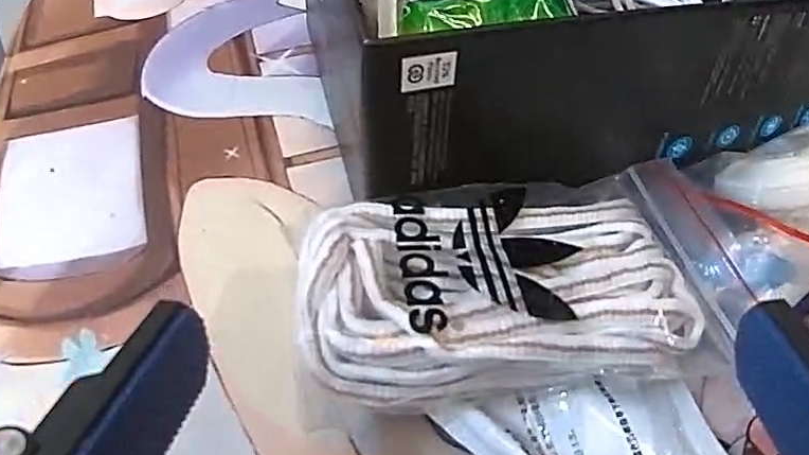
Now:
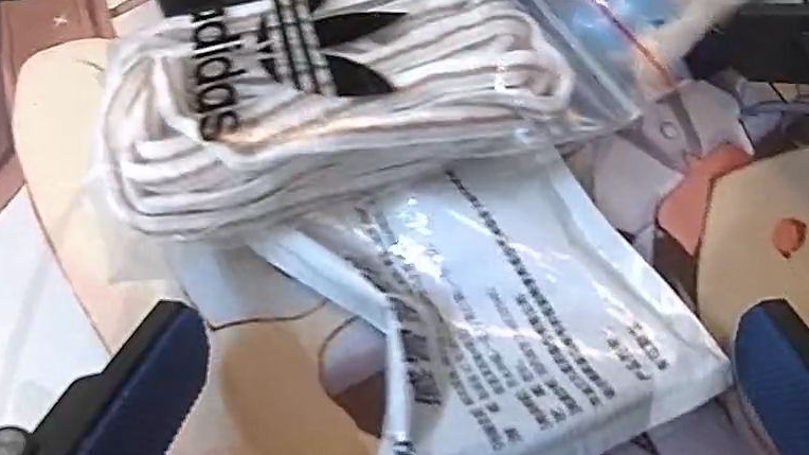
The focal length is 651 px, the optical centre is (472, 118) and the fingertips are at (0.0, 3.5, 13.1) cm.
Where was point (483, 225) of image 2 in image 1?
[616, 423]
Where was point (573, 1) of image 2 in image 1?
[706, 252]
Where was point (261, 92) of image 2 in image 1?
[460, 296]
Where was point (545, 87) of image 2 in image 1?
[681, 327]
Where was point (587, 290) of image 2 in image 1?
out of view
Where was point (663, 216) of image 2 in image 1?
[753, 432]
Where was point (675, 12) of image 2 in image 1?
[791, 277]
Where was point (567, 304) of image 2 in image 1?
out of view
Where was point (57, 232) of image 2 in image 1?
[225, 362]
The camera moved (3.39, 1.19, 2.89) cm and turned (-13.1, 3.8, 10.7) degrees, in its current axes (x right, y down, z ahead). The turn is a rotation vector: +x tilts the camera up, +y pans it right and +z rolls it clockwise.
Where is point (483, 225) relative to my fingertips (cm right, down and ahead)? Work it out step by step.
Same point in image 1: (616, 423)
Lens distortion: too large to triangulate
Estimated depth ≈ 12.3 cm
Right of the camera = (x - centre x) × depth / focal length = (483 - 472) × 12.3 / 651 = 0.2 cm
Down from the camera = (y - centre y) × depth / focal length = (225 - 118) × 12.3 / 651 = 2.0 cm
Offset = (right, down, depth) - fingertips = (0.2, 2.0, 12.3) - (0.0, 3.5, 13.1) = (0.2, -1.5, -0.8) cm
Between the fingers? maybe
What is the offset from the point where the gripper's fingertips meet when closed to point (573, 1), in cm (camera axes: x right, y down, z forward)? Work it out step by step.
Same point in image 1: (706, 252)
Lens distortion: too large to triangulate
Estimated depth ≈ 14.2 cm
Right of the camera = (x - centre x) × depth / focal length = (573 - 472) × 14.2 / 651 = 2.2 cm
Down from the camera = (y - centre y) × depth / focal length = (1 - 118) × 14.2 / 651 = -2.6 cm
Offset = (right, down, depth) - fingertips = (2.2, -2.6, 14.2) - (0.0, 3.5, 13.1) = (2.2, -6.1, 1.1) cm
Between the fingers? no
